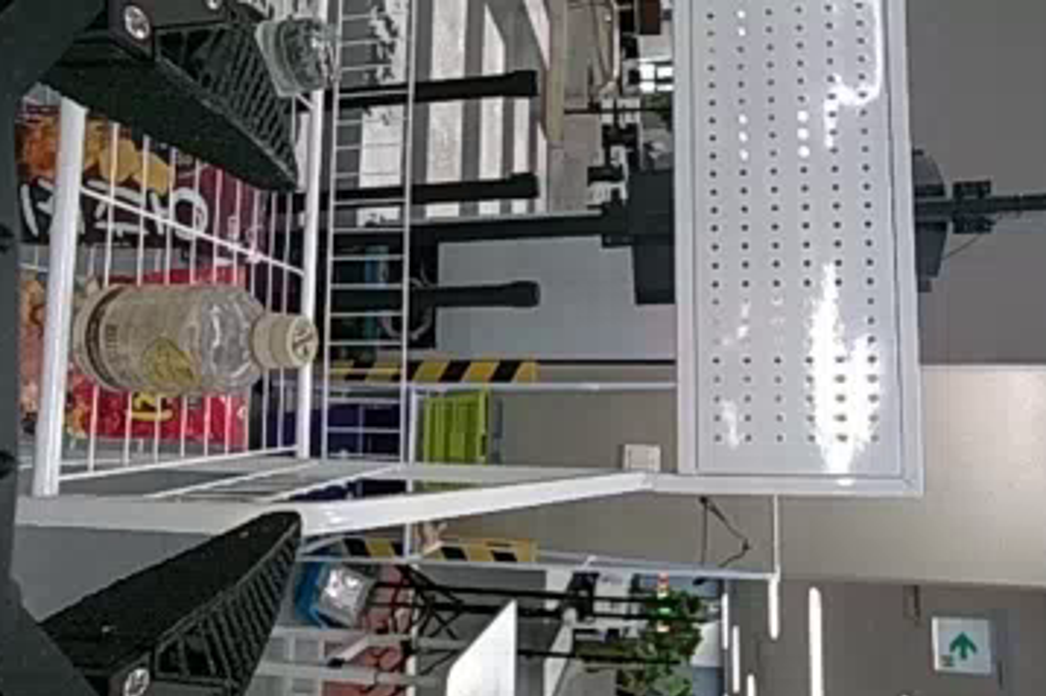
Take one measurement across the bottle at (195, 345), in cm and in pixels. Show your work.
Physical size: about 5.7 cm
Edges: (195, 288), (195, 393)
Size in the image = 393 - 288 = 105 px
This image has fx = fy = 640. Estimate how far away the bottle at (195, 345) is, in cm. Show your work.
Distance from the camera = focal length * physical size / size in the image = 640 * 5.7 / 105 = 34.7 cm
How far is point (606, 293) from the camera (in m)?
2.291
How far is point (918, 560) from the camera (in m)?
1.952
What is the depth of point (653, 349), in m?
2.228
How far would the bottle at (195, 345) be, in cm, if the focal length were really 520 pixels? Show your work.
Distance from the camera = focal length * physical size / size in the image = 520 * 5.7 / 105 = 28.2 cm
